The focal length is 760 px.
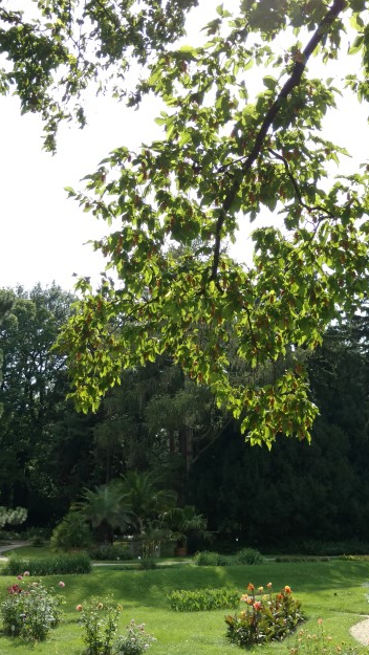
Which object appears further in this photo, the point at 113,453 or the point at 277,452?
the point at 113,453

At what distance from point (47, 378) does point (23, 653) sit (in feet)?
128

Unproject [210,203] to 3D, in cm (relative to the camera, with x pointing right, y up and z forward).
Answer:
(20, 95, 589)

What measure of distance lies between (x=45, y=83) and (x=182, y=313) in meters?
3.39

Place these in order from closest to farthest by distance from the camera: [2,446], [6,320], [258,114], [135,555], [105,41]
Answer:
[258,114] < [105,41] < [135,555] < [6,320] < [2,446]

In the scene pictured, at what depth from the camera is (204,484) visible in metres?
31.4

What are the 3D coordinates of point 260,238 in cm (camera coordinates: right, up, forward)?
(64, 75, 645)

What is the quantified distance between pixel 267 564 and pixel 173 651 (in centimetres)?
1248

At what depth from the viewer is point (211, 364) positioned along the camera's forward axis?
6.84 m

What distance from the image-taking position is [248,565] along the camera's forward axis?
2207 centimetres

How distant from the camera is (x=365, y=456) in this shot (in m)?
34.7

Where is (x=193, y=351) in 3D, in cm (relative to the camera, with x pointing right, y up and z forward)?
(8, -22, 699)

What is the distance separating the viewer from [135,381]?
31.5 metres

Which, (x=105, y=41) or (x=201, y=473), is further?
(x=201, y=473)

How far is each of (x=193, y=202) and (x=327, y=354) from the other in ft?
93.4

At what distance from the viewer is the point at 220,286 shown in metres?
6.44

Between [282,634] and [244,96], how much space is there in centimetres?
891

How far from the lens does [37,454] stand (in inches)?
1751

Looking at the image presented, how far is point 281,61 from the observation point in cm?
588

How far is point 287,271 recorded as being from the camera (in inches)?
251

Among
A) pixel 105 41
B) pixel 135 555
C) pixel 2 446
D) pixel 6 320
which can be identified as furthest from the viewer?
pixel 2 446

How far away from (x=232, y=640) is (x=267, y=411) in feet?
21.0

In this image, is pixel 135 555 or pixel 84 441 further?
pixel 84 441
